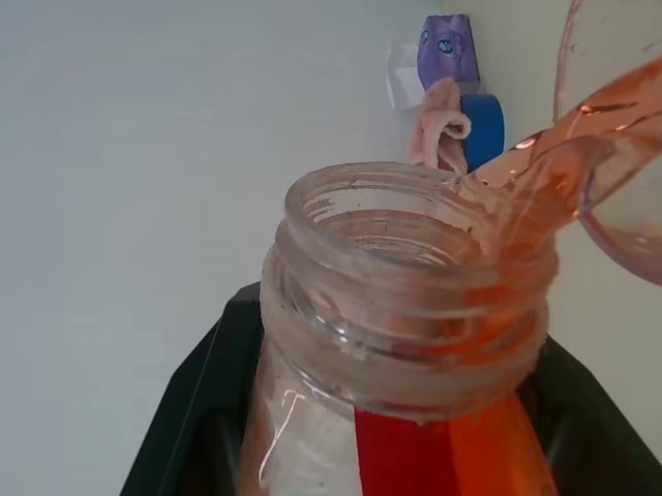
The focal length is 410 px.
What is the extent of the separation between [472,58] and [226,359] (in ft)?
1.941

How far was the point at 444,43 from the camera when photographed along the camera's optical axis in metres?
0.553

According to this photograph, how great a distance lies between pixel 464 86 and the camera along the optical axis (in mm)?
539

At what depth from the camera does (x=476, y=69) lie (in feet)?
1.783

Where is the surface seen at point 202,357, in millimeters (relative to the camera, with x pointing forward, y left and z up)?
(68, 22, -18)

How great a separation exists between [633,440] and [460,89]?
0.547 m

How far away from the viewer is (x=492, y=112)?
0.480m

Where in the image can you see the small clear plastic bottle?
[414,340]

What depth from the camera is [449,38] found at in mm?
554

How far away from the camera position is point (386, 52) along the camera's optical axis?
0.655 meters

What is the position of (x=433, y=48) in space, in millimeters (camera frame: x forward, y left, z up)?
(557, -141, 278)

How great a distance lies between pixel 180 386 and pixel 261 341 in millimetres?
14

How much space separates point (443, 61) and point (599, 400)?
0.566 m

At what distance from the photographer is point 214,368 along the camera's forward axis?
0.214ft

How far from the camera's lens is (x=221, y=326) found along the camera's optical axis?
73 mm
